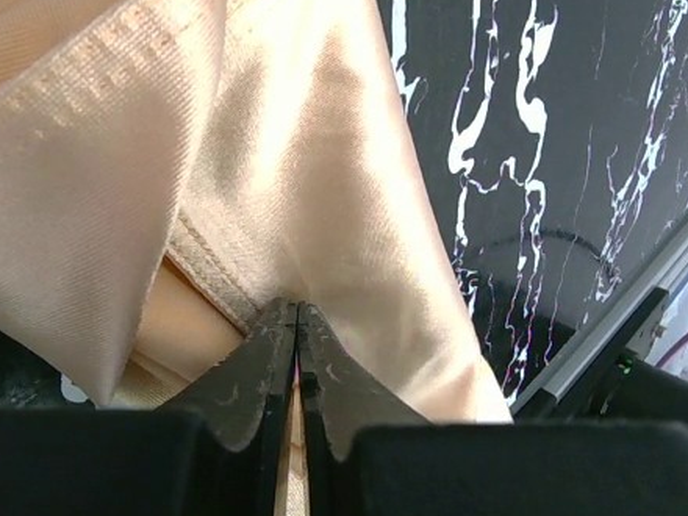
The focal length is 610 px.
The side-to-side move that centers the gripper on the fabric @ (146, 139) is 0.022 meters left.
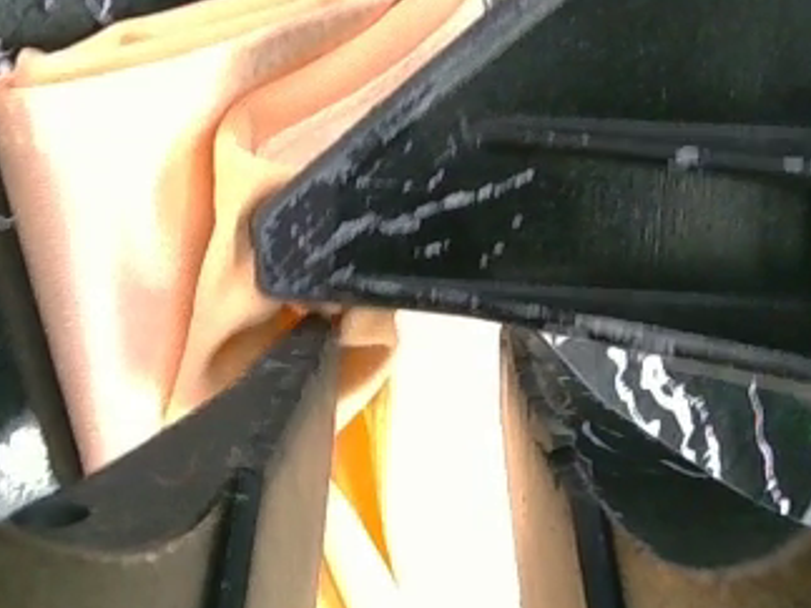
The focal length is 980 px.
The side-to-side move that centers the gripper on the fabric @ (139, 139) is 0.039 meters left.
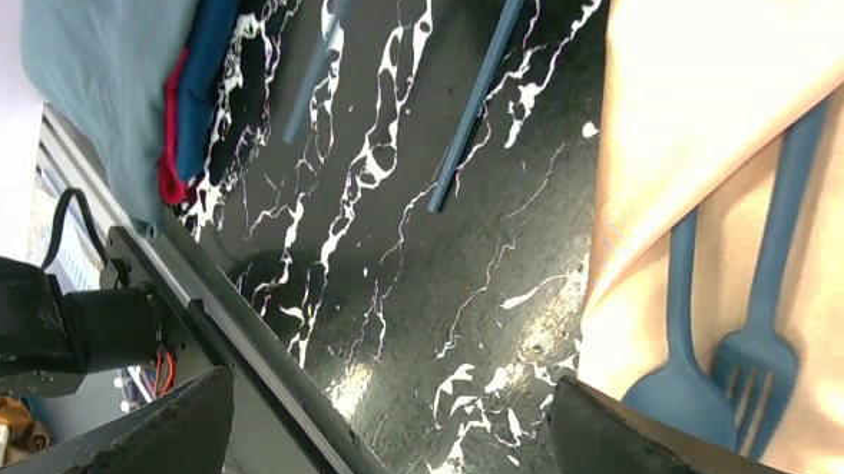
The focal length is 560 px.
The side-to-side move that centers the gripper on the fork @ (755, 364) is 0.115 meters right.
